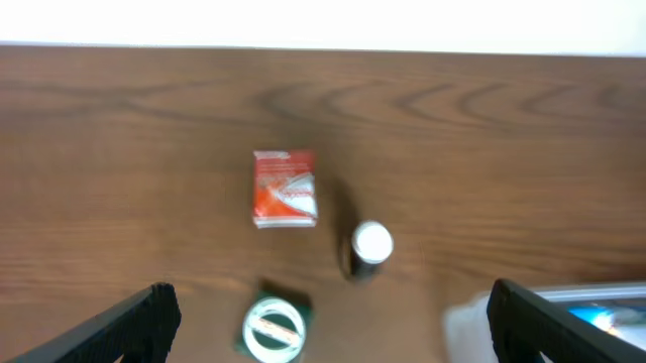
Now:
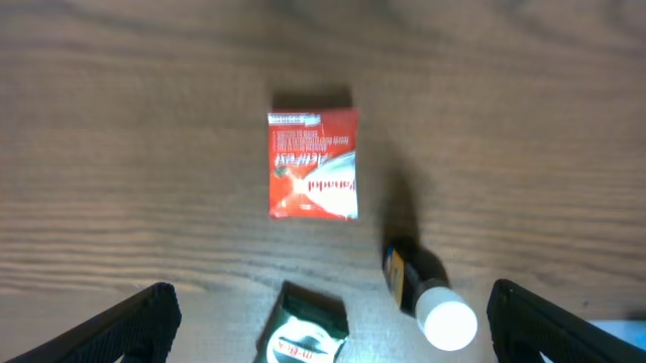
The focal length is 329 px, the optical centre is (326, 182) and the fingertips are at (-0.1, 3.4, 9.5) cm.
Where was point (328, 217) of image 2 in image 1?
[296, 218]
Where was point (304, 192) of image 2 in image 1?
[279, 198]
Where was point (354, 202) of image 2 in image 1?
[315, 207]
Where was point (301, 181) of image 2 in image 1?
[277, 192]
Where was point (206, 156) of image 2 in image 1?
[209, 190]
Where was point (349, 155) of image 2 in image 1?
[310, 177]
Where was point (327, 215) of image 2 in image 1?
[295, 214]
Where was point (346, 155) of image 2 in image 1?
[308, 177]
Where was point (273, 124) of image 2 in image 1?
[258, 158]
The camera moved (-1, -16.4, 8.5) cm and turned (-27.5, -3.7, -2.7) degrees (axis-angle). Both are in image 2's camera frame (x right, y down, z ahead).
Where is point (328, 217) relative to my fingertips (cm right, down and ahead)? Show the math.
Match in image 1: (296, 218)
Lens distortion: small
Without the rotation = (296, 218) rotated by (27.5, 3.7, 2.7) degrees = (319, 53)
Parallax in y = 53 - 217 = -164 px
Pixels from centre = 53 - 182 = -129 px
Depth = (focal length * move down - pixels from centre * move ahead) / parallax = (329 * (-16.4) - (-129) * 8.5) / (-164) = (-5395.6 - (-1096.5)) / (-164) = -4299.1 / (-164) = 26.2 cm
Right of the camera = (x - centre x) * depth / focal length = (328 - 326) * 26.2 / 329 = 0.2 cm
Down from the camera = (y - centre y) * depth / focal length = (217 - 182) * 26.2 / 329 = 2.8 cm
From the fingertips = (right, down, depth) - fingertips = (0.2, 2.8, 26.2) - (-0.1, 3.4, 9.5) = (0.3, -0.6, 16.7) cm
Between the fingers? no
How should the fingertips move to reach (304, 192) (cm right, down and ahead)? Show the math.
Match in image 1: (279, 198)
Lens distortion: small
Without the rotation = (279, 198) rotated by (27.5, 3.7, 2.7) degrees = (301, 29)
Parallax in y = 29 - 192 = -163 px
Pixels from centre = 29 - 182 = -153 px
Depth = (focal length * move down - pixels from centre * move ahead) / parallax = (329 * (-16.4) - (-153) * 8.5) / (-163) = (-5395.6 - (-1300.5)) / (-163) = -4095.1 / (-163) = 25.1 cm
Right of the camera = (x - centre x) * depth / focal length = (304 - 326) * 25.1 / 329 = -1.7 cm
Down from the camera = (y - centre y) * depth / focal length = (192 - 182) * 25.1 / 329 = 0.8 cm
From the fingertips = (right, down, depth) - fingertips = (-1.7, 0.8, 25.1) - (-0.1, 3.4, 9.5) = (-1.6, -2.6, 15.6) cm
Between the fingers? no
